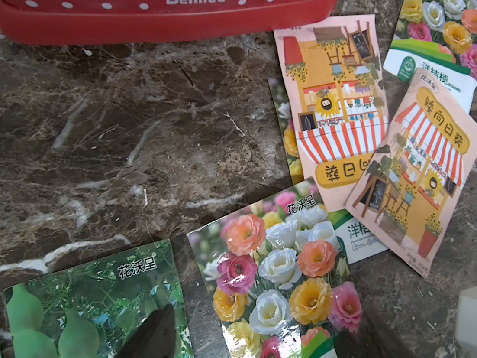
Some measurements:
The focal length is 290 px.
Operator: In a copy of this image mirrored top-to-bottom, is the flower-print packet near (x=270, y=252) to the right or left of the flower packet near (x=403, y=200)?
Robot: Left.
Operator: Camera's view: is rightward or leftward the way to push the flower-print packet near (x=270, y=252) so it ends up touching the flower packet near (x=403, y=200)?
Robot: Rightward.
